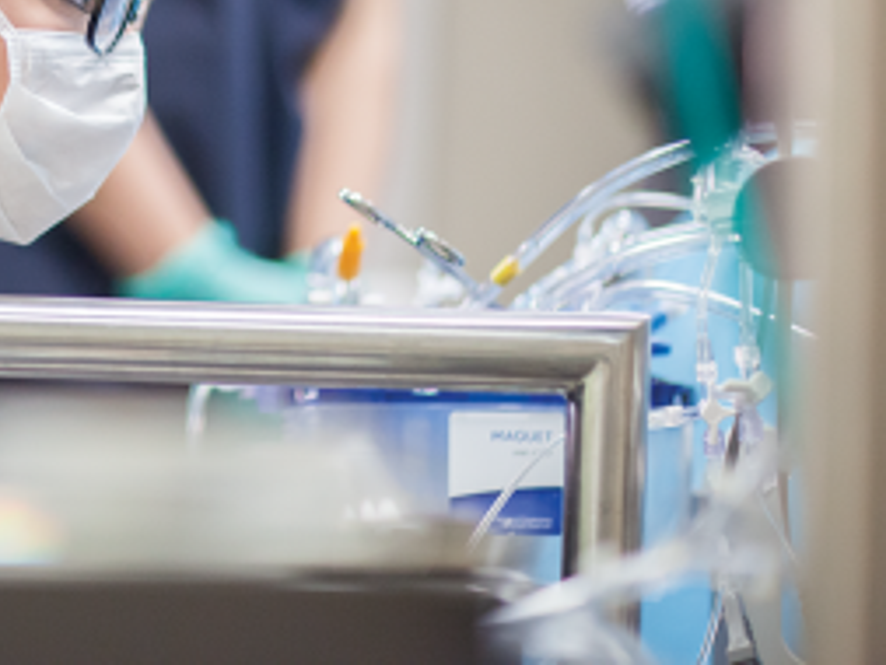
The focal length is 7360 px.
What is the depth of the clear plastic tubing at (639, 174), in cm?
318.5
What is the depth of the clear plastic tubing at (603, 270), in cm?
314.9
